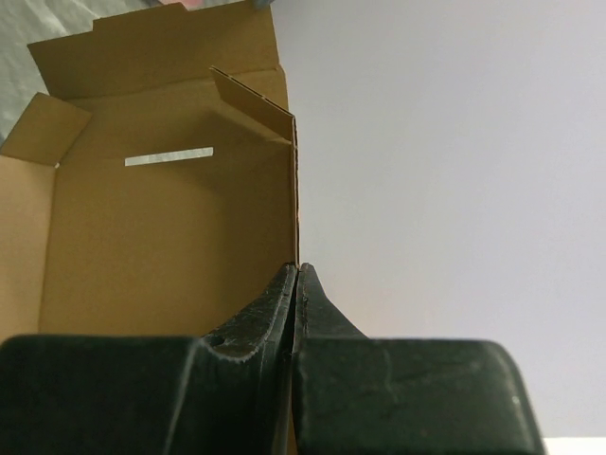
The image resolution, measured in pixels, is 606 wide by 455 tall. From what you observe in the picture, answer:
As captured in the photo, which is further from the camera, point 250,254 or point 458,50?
point 458,50

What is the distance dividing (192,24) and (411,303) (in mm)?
656

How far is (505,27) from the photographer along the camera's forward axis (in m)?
0.573

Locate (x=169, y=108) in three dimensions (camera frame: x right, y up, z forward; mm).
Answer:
(-68, 56, 180)

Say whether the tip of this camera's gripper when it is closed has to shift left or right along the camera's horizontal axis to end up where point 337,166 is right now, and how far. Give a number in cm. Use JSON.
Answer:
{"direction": "right", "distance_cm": 5.6}

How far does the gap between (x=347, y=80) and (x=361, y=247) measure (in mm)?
305

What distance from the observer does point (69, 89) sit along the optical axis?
18.3cm

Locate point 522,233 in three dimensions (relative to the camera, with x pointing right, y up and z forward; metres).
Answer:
(0.367, -0.014, 0.641)

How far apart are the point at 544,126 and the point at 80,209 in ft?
2.155

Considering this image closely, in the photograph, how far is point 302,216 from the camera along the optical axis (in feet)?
2.386

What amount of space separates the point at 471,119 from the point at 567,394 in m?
0.540

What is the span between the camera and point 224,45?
16.5cm

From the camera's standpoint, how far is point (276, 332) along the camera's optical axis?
0.081m

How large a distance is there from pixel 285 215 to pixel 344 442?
0.137 m

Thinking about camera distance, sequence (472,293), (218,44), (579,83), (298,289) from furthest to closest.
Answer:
1. (472,293)
2. (579,83)
3. (218,44)
4. (298,289)

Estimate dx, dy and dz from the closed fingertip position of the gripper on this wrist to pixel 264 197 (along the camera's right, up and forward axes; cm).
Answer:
(-1.5, 3.1, 1.8)

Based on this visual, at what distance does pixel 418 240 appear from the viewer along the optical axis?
687mm

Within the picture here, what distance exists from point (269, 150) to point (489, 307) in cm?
64.9

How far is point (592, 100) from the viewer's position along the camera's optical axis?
569mm

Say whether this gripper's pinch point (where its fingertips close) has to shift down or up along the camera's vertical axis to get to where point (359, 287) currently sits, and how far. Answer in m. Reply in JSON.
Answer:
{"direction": "down", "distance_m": 0.104}

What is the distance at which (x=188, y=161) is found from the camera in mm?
179

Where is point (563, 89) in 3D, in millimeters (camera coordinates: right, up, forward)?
(396, 211, 574)

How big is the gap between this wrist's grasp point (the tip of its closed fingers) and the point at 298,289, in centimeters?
3.7

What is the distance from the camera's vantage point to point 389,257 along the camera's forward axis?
0.707 meters

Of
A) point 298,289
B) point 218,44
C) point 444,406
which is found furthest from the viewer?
point 218,44

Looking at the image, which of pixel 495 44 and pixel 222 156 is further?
pixel 495 44

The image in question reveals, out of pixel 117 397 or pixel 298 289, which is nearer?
pixel 117 397
